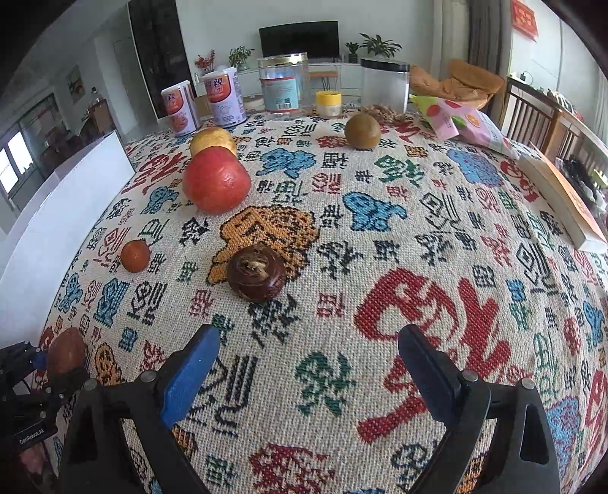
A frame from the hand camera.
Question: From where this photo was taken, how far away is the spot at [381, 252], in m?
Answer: 0.175 metres

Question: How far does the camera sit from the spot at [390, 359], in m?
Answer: 0.128 metres

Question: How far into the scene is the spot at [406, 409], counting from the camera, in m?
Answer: 0.108 metres

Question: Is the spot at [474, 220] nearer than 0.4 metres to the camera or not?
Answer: Yes

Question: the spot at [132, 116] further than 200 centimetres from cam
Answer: Yes

